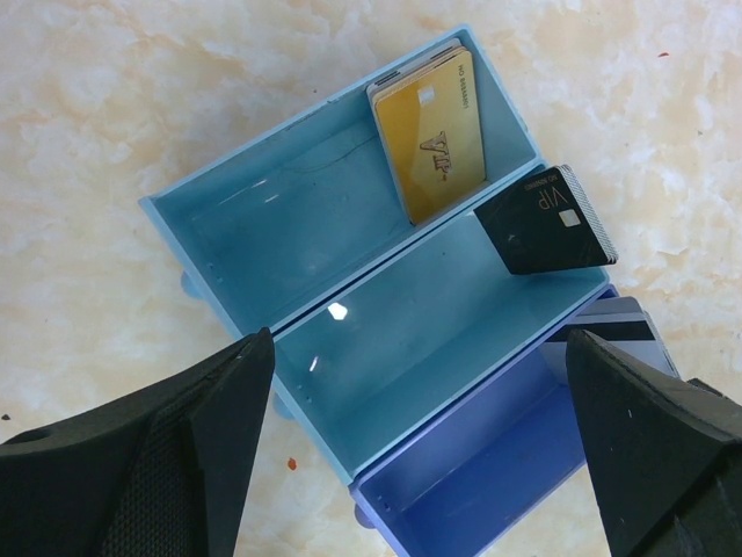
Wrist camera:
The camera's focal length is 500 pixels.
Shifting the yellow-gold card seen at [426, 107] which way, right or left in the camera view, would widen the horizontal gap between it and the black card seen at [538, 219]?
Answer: Left.
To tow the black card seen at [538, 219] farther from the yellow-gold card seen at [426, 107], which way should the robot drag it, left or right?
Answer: Right.
